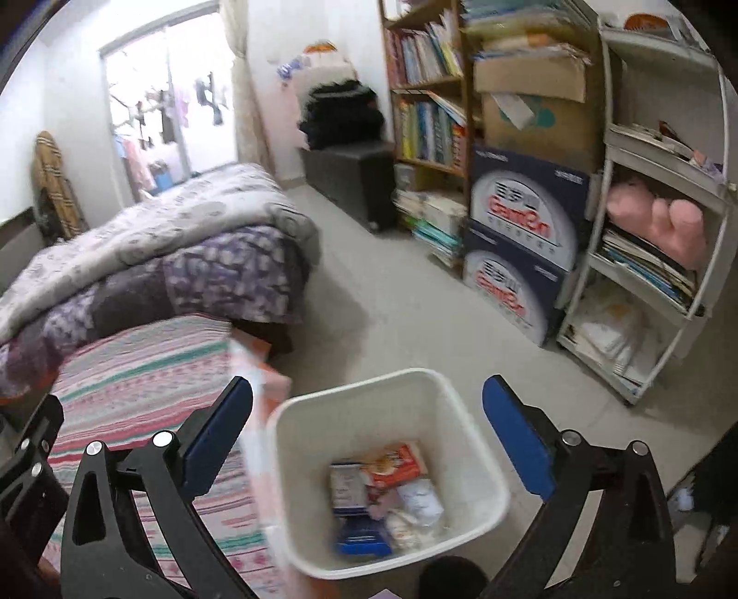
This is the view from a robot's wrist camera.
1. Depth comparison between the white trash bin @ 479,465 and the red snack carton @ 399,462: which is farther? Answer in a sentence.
The red snack carton is more distant.
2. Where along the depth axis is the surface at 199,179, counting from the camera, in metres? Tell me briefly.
About 1.380 m.
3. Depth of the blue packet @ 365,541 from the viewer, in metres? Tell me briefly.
Close to 0.280 m.
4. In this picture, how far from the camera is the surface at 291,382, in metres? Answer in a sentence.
It's 0.687 m away.
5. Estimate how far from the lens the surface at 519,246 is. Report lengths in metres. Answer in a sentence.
The depth is 0.656 m.
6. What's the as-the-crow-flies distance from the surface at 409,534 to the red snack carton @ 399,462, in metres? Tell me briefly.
roughly 0.136 m
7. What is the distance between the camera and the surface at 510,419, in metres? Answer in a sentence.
It's about 0.083 m away.
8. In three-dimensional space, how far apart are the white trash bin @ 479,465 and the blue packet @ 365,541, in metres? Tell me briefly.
Around 0.194 m.
